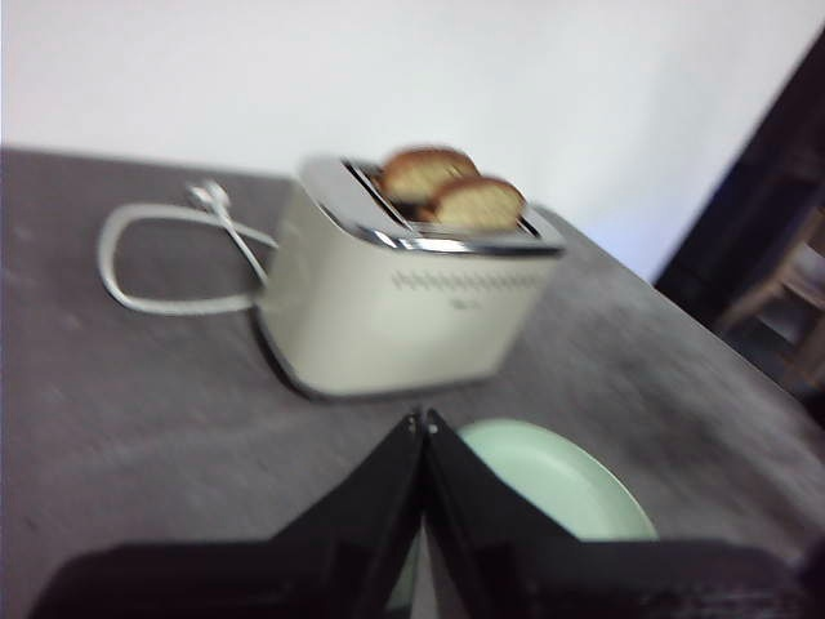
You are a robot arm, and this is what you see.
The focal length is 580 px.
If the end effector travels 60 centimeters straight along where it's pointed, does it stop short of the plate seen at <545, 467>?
No
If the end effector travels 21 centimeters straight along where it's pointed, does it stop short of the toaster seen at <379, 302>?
Yes
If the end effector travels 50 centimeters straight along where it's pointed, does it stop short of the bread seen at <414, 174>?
No
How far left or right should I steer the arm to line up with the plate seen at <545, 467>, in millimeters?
Best guess: 116 millimeters right.
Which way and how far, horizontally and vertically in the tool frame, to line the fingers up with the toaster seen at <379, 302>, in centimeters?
Move 3.3 centimeters left and 8.1 centimeters down.
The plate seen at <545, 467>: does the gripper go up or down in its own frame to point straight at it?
It's down.
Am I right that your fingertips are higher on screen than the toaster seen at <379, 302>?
No.
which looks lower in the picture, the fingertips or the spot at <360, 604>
In the picture, the spot at <360, 604> appears lower than the fingertips.
